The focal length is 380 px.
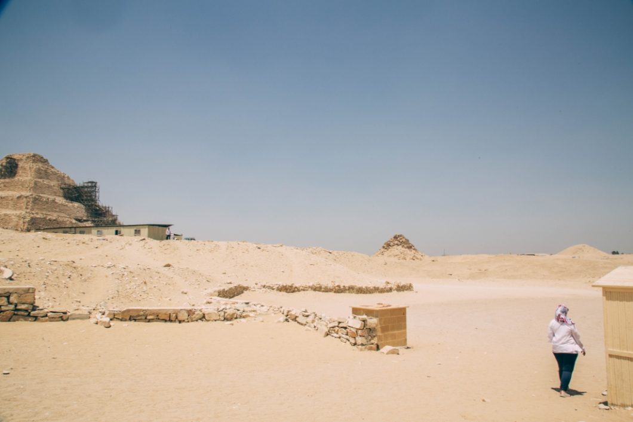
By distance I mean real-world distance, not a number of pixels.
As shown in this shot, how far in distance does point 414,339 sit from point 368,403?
5.76 meters

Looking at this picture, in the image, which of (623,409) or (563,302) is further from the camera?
(563,302)

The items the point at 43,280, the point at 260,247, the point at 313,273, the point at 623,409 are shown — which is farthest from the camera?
the point at 260,247

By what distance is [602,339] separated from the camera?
11516mm

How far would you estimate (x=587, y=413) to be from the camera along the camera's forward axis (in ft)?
18.5

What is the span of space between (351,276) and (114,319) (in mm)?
21397

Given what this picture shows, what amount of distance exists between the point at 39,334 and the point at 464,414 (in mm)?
9472

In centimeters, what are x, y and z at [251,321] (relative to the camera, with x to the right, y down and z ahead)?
(-210, 355, 1207)

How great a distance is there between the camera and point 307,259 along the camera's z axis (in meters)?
33.2

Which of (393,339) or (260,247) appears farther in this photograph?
(260,247)

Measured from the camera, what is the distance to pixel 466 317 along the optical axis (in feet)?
52.5

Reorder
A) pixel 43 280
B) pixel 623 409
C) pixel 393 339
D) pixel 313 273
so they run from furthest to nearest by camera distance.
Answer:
pixel 313 273 > pixel 43 280 > pixel 393 339 > pixel 623 409

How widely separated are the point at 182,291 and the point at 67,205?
56855 mm

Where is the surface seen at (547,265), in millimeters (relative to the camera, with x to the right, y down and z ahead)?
(25743, 6012, 41844)

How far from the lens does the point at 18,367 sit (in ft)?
21.8

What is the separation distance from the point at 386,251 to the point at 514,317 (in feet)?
146

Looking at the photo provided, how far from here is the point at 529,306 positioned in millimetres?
19656

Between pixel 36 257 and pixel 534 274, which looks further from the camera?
pixel 534 274

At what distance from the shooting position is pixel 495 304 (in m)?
20.6

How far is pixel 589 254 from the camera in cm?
6506

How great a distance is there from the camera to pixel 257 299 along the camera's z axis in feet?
64.3

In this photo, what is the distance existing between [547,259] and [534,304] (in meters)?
28.1

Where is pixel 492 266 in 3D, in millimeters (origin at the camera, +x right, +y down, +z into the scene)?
(21244, 6722, 45281)
